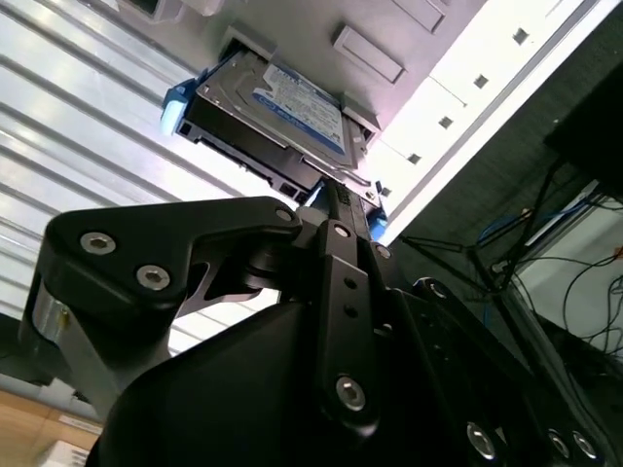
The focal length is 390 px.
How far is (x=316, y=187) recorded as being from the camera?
0.182 meters

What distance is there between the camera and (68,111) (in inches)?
12.63

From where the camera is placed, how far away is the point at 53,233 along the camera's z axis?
7.2 cm

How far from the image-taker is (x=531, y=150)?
116.1 cm

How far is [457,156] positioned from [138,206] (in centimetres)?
30.7

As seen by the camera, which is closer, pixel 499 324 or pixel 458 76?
pixel 458 76

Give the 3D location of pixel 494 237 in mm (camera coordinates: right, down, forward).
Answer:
(605, 22, 1263)

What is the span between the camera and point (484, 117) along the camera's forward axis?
319 mm

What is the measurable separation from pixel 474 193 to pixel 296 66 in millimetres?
1096

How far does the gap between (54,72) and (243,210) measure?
0.296 m

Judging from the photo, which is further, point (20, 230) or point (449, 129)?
point (20, 230)

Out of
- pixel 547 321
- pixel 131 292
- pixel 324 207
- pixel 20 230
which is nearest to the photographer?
pixel 131 292

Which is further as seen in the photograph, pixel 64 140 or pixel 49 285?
pixel 64 140

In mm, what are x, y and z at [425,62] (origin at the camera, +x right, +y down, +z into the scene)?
(87, -127, 288)

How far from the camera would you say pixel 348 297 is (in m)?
0.089

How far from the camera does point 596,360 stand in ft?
4.842

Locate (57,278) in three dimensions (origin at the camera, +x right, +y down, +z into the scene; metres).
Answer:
(-0.047, 0.009, 0.071)

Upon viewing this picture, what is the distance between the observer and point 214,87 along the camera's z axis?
0.173 m

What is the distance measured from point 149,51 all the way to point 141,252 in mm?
276

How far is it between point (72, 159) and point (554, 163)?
1273 mm

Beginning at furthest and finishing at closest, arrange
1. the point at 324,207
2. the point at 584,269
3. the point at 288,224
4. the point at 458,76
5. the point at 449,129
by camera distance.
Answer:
the point at 584,269 > the point at 449,129 > the point at 458,76 > the point at 324,207 > the point at 288,224

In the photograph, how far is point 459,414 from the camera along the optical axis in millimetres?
68

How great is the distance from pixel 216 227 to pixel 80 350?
39 mm
